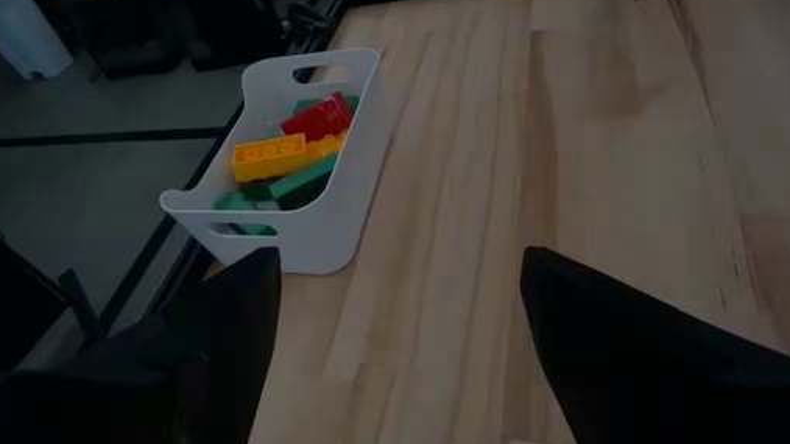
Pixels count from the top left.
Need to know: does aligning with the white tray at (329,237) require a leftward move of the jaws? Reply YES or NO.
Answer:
YES
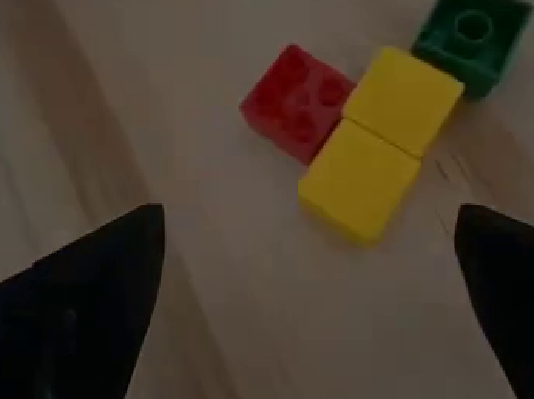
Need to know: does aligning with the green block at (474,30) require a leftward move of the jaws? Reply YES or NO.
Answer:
NO
